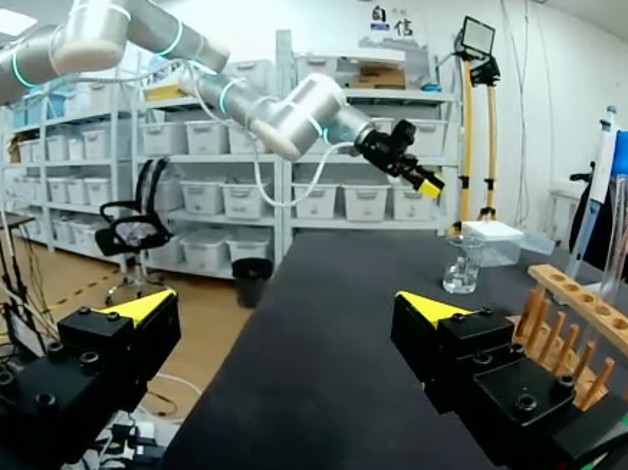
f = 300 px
Could you check if pixel (176, 81) is closer to the camera than 4 feet?
No

Which lies at the greater depth: pixel (197, 361) or pixel (269, 168)?
Pixel (269, 168)

Hey, which is nearer the camera, pixel (263, 45) or pixel (362, 138)?
Pixel (362, 138)

